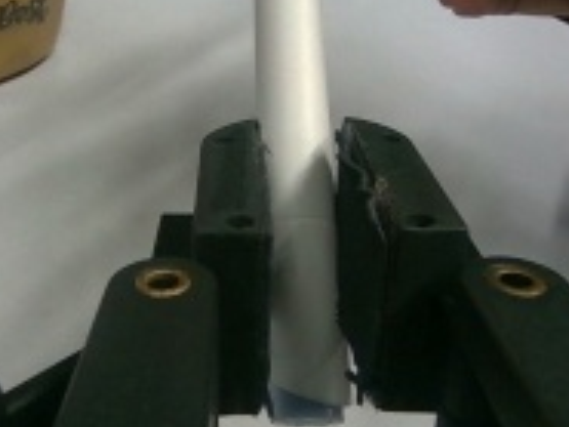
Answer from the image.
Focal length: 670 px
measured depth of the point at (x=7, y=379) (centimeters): 17
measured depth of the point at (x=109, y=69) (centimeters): 29
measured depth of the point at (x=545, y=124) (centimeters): 37
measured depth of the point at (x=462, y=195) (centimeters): 29
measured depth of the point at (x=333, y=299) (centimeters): 9
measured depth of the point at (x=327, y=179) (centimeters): 9
